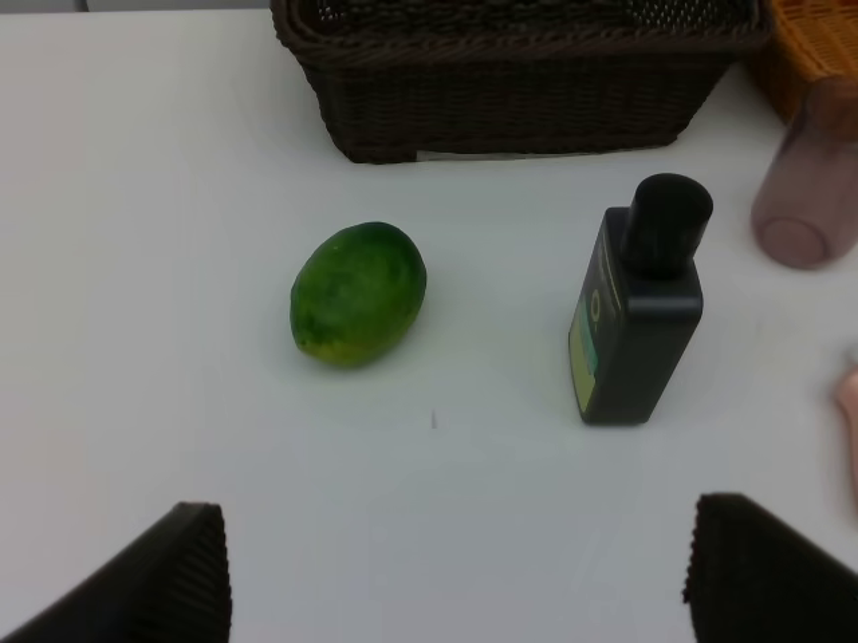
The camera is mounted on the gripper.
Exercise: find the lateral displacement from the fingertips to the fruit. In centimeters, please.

Left: 3.9 cm.

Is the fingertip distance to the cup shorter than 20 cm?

No.

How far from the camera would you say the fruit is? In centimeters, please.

39.2 cm.

